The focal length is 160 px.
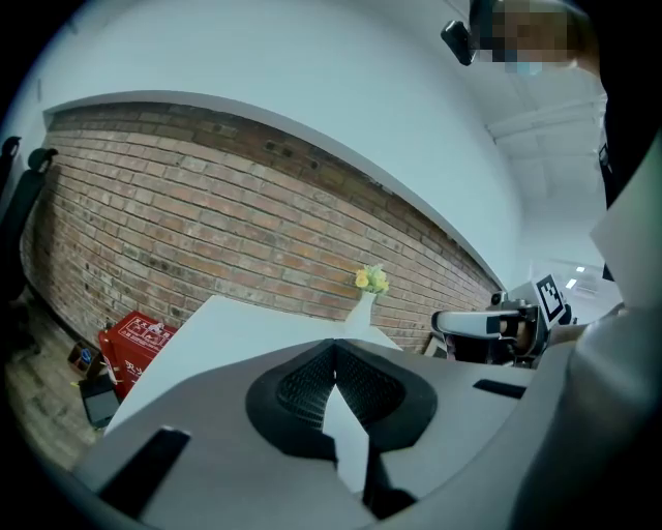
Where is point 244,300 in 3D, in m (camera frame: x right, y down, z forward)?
(-0.341, 0.145, 0.562)

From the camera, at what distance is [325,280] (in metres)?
0.66

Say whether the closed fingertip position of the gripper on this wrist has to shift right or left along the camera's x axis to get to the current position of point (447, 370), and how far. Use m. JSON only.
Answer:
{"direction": "right", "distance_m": 0.043}

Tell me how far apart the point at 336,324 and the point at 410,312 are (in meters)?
0.50

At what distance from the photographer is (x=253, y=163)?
491 millimetres

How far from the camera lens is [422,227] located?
2.648 ft

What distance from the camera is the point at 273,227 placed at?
56.0 cm

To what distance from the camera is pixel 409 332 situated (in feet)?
2.98

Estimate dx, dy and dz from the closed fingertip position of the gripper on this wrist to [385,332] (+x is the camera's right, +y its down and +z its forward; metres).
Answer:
(0.304, 0.345, 0.722)

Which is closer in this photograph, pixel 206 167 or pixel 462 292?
pixel 206 167

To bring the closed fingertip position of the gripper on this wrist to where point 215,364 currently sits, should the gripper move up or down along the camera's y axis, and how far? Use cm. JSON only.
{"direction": "down", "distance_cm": 15.6}

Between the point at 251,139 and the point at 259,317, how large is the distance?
2.206 ft

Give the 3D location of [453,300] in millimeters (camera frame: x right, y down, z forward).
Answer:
(985, 297, 1052)

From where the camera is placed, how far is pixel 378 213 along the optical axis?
2.293 ft

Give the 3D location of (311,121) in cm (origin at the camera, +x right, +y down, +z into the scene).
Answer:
(-6.4, -46.9, 40.7)

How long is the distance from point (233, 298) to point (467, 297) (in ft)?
5.70

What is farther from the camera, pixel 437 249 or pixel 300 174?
pixel 437 249

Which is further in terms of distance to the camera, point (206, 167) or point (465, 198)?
point (465, 198)

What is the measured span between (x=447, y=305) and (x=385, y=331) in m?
0.63

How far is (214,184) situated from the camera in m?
0.46

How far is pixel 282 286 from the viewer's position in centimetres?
60.6

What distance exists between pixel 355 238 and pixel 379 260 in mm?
169

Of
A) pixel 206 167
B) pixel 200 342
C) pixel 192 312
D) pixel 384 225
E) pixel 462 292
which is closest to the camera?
pixel 200 342

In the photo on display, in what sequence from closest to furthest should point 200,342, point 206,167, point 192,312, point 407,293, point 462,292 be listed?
point 200,342
point 206,167
point 192,312
point 407,293
point 462,292

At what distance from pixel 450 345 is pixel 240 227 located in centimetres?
65.0

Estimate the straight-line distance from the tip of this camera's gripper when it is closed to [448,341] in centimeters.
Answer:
15.4

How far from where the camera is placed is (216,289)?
1.701 ft
